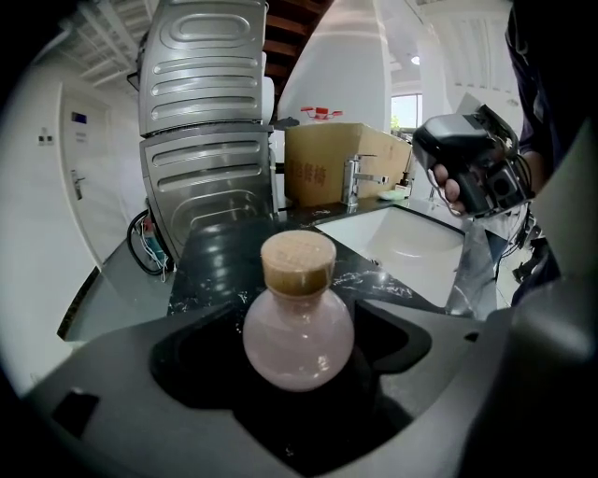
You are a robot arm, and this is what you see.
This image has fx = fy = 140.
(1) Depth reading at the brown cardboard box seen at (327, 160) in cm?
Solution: Around 54.0 cm.
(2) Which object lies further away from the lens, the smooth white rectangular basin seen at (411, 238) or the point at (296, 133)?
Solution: Looks like the point at (296, 133).
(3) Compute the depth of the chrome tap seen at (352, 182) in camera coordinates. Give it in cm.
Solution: 42.8 cm.
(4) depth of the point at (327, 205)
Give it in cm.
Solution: 46.2 cm.
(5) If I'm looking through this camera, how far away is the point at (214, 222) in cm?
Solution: 54.8 cm, roughly.
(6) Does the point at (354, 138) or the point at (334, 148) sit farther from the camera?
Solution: It would be the point at (334, 148).
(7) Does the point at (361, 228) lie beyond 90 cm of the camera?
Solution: no
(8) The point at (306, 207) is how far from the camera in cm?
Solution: The point at (306, 207) sits about 44.3 cm away.
